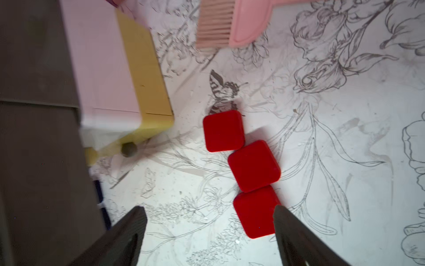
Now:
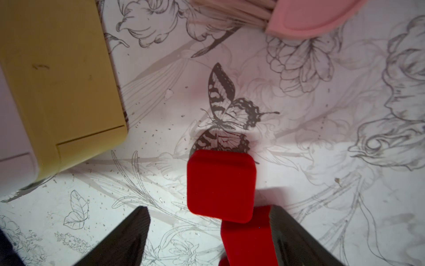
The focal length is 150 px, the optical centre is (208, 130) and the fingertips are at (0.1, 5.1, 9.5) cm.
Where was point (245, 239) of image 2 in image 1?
[242, 160]
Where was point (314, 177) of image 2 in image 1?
[280, 113]
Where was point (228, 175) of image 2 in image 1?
[224, 121]
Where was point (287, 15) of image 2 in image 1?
[235, 36]
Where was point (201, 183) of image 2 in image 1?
[211, 130]
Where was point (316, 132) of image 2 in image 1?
[271, 86]
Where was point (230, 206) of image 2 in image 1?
[229, 140]
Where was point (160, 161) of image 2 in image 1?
[191, 132]
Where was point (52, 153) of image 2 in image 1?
[145, 117]
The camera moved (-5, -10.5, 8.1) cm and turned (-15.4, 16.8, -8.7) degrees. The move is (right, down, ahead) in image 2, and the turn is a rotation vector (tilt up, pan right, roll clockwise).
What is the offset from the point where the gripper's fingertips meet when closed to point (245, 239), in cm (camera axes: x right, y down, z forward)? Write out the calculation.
Same point in image 1: (242, 160)
Lens distortion: small
Without the rotation = (242, 160) rotated by (15.4, -16.8, 8.7) degrees = (195, 120)
Disparity in y = 120 - 239 = -119 px
Pixels from centre = 120 - 130 = -10 px
Depth = (focal length * move down - pixels from centre * move ahead) / disparity = (150 * (-10.5) - (-10) * 8.1) / (-119) = (-1575 - (-81)) / (-119) = -1494 / (-119) = 12.6 cm
Right of the camera ~ 3.1 cm
Down from the camera ~ 8.6 cm
From the fingertips = (right, down, depth) - fingertips = (3.1, 8.6, 12.6) - (0.1, 5.1, 9.5) = (3.0, 3.5, 3.1) cm
Would closing now pinch that exact spot? no
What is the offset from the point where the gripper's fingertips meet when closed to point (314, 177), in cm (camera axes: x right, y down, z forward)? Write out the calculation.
Same point in image 1: (280, 113)
Lens distortion: small
Without the rotation = (280, 113) rotated by (15.4, -16.8, 8.7) degrees = (238, 81)
Disparity in y = 81 - 177 = -96 px
Pixels from centre = 81 - 130 = -49 px
Depth = (focal length * move down - pixels from centre * move ahead) / disparity = (150 * (-10.5) - (-49) * 8.1) / (-96) = (-1575 - (-396.9)) / (-96) = -1178.1 / (-96) = 12.3 cm
Right of the camera ~ 8.7 cm
Down from the camera ~ 3.6 cm
From the fingertips = (right, down, depth) - fingertips = (8.7, 3.6, 12.3) - (0.1, 5.1, 9.5) = (8.6, -1.5, 2.8) cm
Would closing now pinch that exact spot? no
